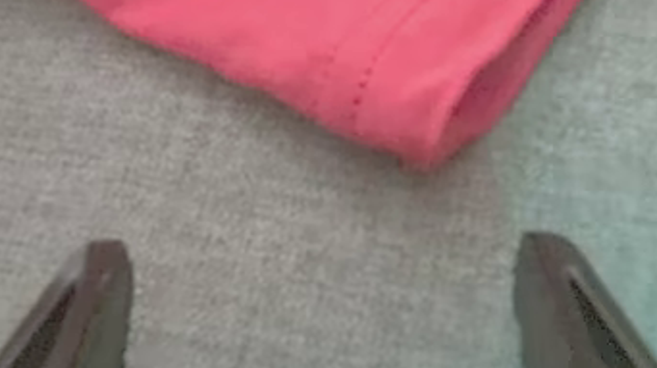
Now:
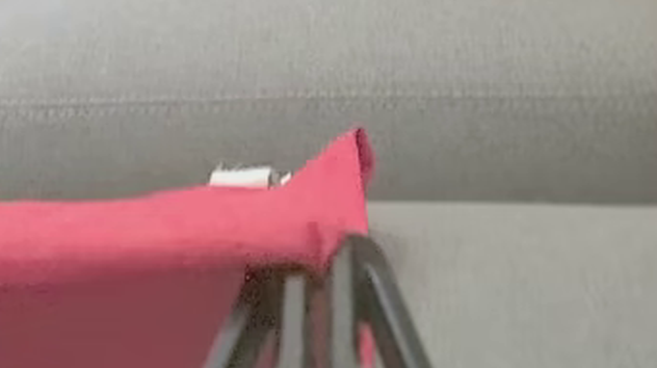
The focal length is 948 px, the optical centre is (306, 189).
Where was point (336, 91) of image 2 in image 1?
out of view
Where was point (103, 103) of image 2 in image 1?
out of view
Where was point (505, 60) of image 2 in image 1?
out of view
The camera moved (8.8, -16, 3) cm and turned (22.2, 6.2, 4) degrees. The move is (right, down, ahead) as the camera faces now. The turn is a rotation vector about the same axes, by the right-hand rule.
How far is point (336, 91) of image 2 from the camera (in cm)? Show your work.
Same point in image 1: out of view, so can't triangulate
Depth by eye ≈ 56.2 cm
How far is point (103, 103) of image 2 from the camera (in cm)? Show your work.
Same point in image 1: out of view, so can't triangulate
Depth by eye ≈ 57.9 cm
